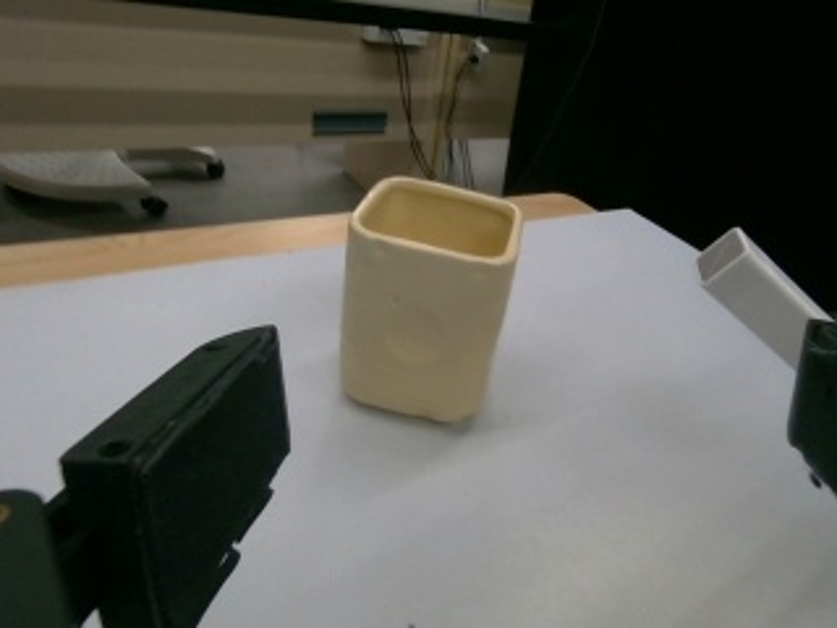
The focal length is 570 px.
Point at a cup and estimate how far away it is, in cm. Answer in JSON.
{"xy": [430, 299], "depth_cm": 27.0}
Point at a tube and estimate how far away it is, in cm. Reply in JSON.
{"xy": [765, 291], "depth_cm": 18.9}
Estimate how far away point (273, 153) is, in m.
2.289
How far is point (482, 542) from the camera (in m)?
0.264
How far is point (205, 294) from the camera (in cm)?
38.4
